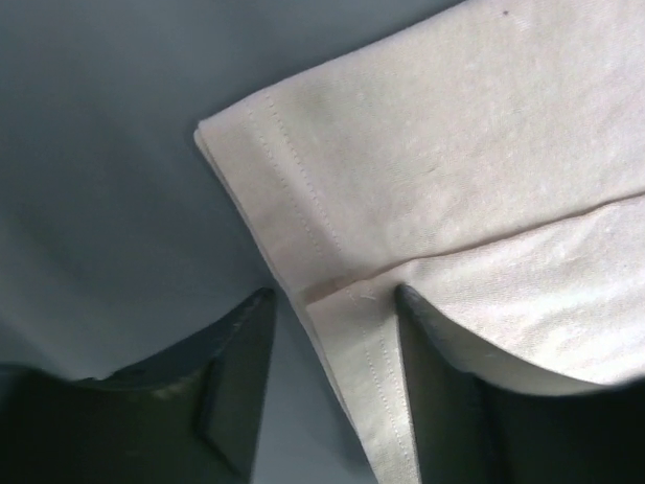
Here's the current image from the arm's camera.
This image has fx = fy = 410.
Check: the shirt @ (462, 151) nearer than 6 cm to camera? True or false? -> False.
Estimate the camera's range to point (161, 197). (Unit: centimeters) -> 13.3 cm.
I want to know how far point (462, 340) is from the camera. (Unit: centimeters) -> 9.2 cm.
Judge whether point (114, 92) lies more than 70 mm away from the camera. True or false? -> True.
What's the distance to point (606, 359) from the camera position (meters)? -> 0.168 m.
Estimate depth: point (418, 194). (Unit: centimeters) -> 13.7 cm.
